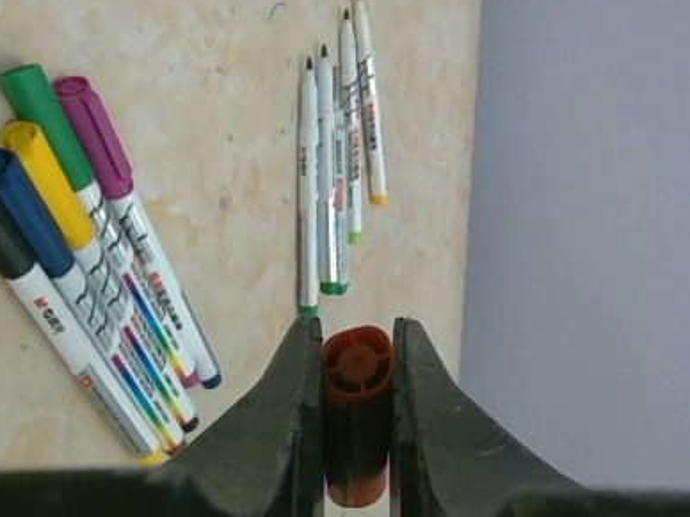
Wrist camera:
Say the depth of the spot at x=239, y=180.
34.3 centimetres
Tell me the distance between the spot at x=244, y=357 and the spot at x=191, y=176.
9.4 centimetres
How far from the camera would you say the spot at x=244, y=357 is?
35.8 centimetres
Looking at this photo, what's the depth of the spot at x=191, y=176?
30.9 centimetres
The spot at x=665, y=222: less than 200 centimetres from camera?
yes
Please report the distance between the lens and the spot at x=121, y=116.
26.6 centimetres
